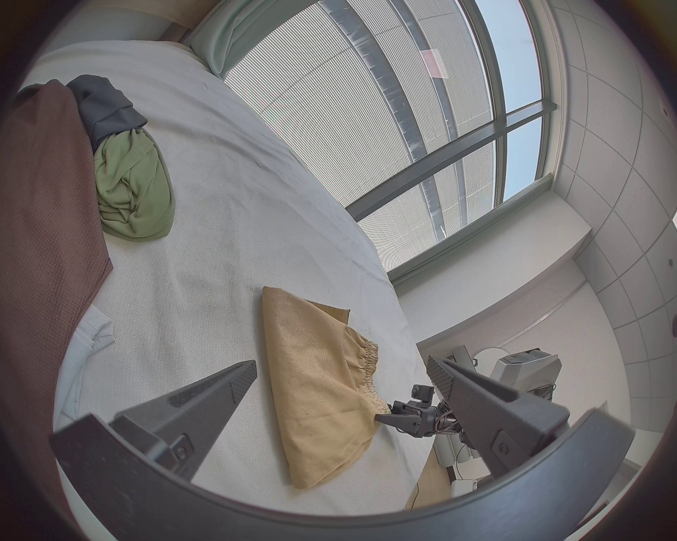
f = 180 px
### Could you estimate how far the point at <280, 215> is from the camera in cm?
About 40.7 cm

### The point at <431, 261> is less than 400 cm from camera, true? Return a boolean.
True

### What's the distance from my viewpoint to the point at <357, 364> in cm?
About 30.7 cm

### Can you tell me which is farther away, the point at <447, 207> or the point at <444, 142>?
The point at <447, 207>

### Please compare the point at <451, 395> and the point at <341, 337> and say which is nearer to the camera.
The point at <451, 395>

